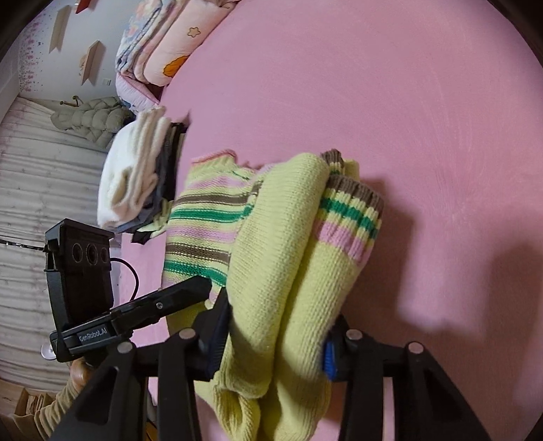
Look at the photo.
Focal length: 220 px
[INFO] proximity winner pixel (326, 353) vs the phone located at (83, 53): No phone in view
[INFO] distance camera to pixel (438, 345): 3 inches
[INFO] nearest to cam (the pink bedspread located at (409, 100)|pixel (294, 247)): Pixel (294, 247)
